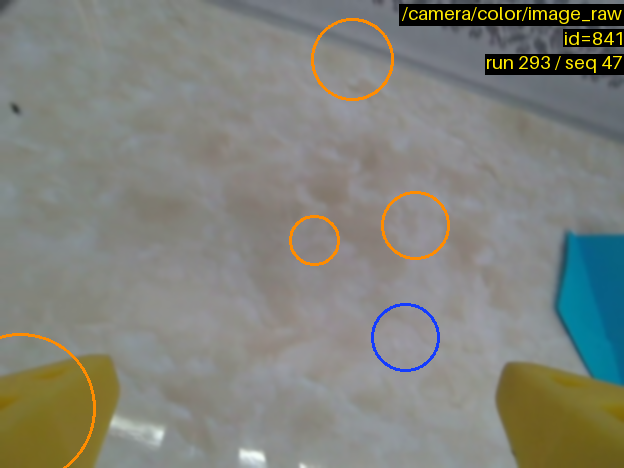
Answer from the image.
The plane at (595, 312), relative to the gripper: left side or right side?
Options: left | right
right

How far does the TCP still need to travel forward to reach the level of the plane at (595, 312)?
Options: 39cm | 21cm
21cm

